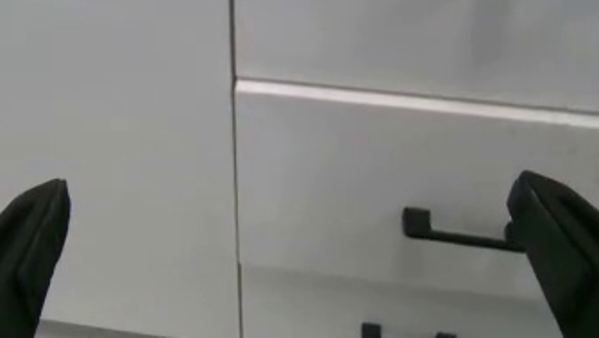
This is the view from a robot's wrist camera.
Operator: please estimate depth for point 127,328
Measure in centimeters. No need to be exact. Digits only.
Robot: 68
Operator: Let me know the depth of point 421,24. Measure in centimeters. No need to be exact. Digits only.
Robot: 36
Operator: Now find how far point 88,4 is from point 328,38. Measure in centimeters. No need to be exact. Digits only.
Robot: 15
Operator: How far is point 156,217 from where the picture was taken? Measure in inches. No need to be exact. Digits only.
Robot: 20
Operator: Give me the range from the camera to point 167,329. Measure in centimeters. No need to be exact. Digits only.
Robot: 67
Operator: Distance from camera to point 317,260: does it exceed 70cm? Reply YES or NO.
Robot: NO.
